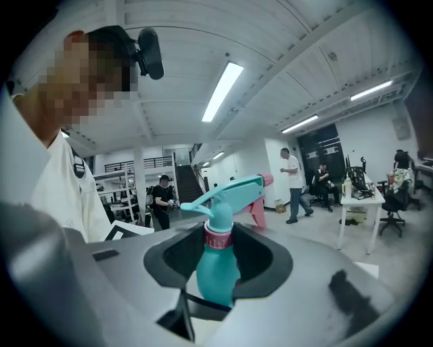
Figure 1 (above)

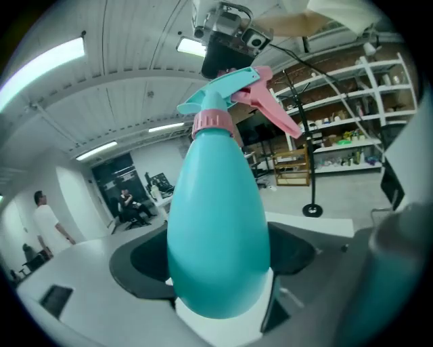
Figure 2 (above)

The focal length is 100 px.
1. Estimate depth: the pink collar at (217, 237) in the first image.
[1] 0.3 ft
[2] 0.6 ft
[1]
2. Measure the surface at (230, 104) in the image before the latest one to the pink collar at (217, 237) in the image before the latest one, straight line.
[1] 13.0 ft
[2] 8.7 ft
[2]
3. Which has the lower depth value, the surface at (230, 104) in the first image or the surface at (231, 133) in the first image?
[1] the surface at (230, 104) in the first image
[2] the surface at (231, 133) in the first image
[1]
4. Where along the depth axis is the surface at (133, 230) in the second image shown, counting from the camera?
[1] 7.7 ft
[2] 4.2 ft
[1]
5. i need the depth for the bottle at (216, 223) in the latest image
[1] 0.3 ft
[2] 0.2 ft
[2]
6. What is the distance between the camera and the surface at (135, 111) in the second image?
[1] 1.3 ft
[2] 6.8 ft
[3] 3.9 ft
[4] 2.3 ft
[2]
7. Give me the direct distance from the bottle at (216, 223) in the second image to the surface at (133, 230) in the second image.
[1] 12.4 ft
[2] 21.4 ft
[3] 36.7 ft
[1]
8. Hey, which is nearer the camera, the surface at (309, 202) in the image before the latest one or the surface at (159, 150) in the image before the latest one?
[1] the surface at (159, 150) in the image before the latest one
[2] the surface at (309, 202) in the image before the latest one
[2]
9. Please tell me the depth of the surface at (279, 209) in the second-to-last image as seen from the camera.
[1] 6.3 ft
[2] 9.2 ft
[2]
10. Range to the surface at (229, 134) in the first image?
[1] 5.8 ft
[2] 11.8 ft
[2]
